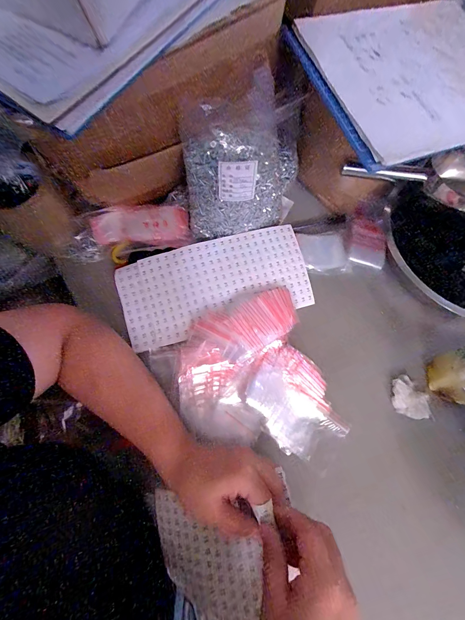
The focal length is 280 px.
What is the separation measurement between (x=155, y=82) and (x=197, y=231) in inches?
6.66

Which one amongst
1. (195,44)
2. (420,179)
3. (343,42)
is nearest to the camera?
(195,44)

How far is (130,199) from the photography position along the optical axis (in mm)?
404

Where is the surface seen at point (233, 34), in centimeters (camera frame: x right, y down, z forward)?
(0.1, -29.0, 29.1)

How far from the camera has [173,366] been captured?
14.02 inches

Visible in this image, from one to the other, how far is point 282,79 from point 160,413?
17.80 inches

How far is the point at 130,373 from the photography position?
13.65 inches

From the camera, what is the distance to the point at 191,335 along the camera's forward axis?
1.185ft

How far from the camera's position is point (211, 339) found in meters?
0.353

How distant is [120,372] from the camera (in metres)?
0.342

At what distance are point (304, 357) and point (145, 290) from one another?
0.232 m

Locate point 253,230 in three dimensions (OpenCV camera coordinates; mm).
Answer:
(30, -114, 399)

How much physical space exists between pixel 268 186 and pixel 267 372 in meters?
0.239

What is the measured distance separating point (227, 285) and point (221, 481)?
0.752 ft

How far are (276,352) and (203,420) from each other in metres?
0.126

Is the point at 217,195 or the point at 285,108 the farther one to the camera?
the point at 285,108

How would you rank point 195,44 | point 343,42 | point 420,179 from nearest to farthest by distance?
point 195,44 → point 343,42 → point 420,179

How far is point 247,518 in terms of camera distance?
0.272 metres

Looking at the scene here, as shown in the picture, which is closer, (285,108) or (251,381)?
(251,381)

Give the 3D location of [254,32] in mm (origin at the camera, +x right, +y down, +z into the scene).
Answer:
(24, -305, 303)

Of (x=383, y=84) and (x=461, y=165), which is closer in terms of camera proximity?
(x=383, y=84)

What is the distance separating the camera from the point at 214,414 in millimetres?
342

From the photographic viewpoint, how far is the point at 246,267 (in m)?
0.388
